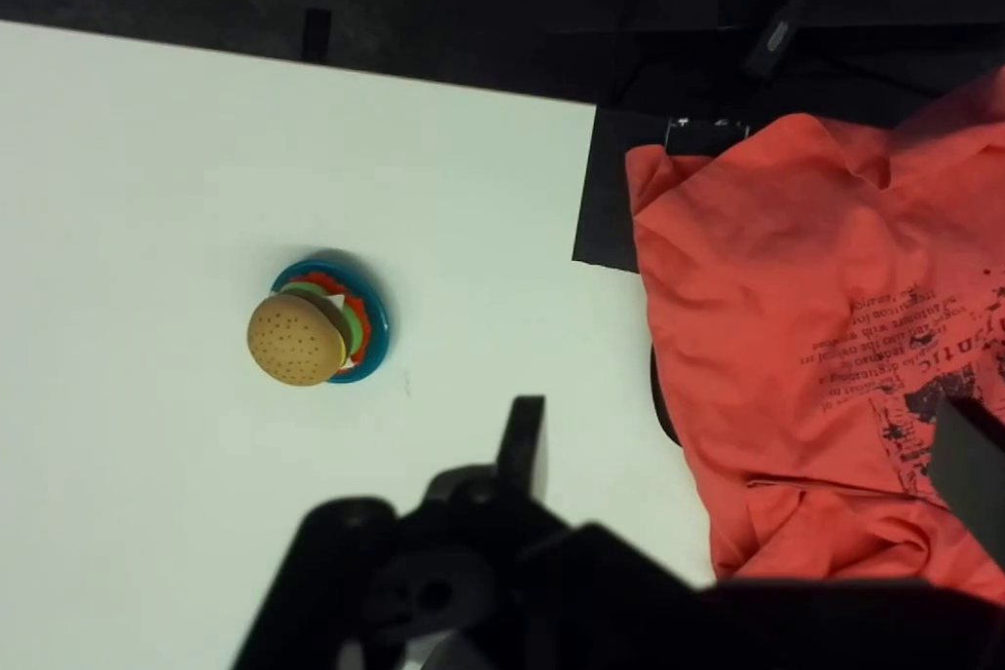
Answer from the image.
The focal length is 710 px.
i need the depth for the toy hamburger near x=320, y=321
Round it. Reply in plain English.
That's 19 in.
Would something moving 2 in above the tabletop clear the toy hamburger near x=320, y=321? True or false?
False.
